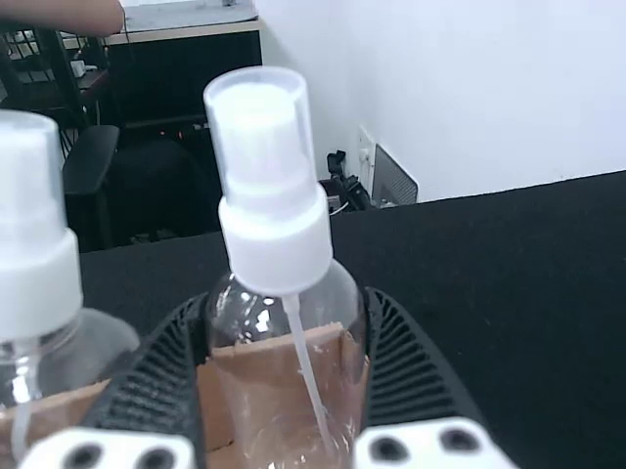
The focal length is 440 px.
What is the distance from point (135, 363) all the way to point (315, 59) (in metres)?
1.403

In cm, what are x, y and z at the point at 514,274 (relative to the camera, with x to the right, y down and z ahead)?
(12.4, 2.6, 26.6)

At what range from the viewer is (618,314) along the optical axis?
0.789 feet

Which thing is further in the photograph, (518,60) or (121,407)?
(518,60)

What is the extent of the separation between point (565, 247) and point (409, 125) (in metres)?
0.733

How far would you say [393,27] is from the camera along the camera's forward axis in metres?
0.943

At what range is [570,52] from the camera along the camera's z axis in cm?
53.9

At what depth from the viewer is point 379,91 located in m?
1.075

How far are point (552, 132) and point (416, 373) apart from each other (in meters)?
0.607

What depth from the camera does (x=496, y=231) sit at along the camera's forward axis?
29.7cm

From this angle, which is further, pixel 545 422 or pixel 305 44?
pixel 305 44

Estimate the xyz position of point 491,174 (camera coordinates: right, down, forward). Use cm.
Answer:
(30.5, -9.3, 73.8)

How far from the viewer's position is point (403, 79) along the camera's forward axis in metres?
0.951

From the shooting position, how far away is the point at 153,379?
0.095 meters

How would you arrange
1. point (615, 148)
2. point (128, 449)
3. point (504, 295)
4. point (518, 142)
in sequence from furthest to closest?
point (518, 142)
point (615, 148)
point (504, 295)
point (128, 449)

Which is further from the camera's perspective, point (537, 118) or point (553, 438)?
point (537, 118)

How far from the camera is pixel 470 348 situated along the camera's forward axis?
224mm

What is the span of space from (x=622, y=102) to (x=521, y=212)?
294mm

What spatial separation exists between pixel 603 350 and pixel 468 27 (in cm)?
63.6

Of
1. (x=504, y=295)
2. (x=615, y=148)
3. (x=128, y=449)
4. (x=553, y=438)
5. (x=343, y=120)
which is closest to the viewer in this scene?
(x=128, y=449)

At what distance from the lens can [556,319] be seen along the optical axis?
0.238 metres

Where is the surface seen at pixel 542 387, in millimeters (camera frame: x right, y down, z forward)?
(109, 73, 207)

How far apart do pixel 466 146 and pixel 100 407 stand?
794 mm
